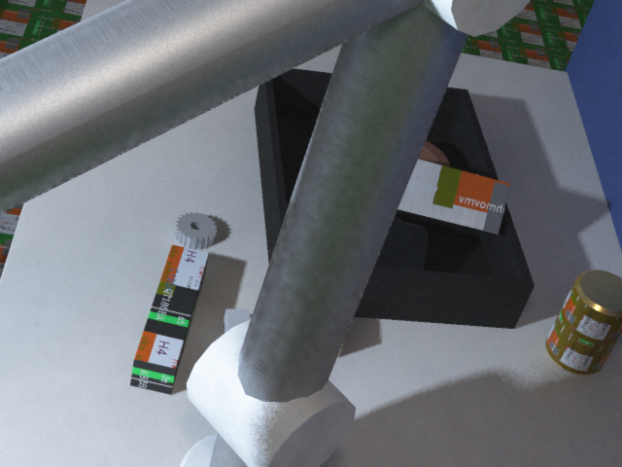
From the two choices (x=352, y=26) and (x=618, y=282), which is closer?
(x=352, y=26)

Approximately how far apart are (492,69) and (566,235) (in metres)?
0.399

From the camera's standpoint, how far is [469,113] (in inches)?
61.38

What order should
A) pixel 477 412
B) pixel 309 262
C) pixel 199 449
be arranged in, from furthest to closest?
pixel 477 412, pixel 199 449, pixel 309 262

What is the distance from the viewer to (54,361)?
3.859 feet

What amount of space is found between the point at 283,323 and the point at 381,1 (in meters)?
0.306

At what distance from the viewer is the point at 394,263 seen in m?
1.337

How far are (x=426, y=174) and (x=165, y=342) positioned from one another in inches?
15.05

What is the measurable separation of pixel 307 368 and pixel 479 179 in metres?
0.524

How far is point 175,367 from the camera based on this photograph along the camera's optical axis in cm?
114.9

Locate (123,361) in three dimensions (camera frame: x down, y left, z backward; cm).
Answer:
(13.7, 20.1, -119.6)

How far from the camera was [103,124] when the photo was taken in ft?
2.061

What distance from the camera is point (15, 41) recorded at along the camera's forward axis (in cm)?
313.8

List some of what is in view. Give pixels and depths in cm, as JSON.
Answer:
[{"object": "can", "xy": [587, 323], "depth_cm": 126.9}, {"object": "box", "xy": [169, 320], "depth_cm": 119.5}]

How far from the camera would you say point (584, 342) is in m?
1.285

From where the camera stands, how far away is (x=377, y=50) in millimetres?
739

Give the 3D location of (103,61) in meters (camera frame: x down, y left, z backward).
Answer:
(-0.096, 0.116, -0.624)

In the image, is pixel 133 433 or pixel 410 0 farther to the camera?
pixel 133 433
